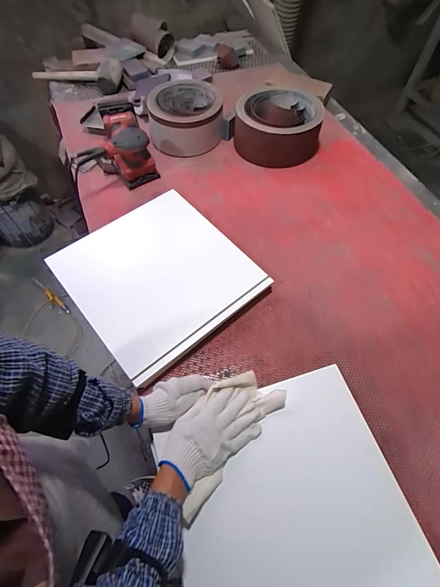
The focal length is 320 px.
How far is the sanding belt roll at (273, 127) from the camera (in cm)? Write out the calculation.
Endpoints: (234, 127), (321, 127)
Actual size ≈ 27.0 cm
Size in pixels = 321 - 234 = 87 px
Distance from the camera = focal length · actual size / size in pixels = 320 · 27.0 / 87 = 99.3 cm
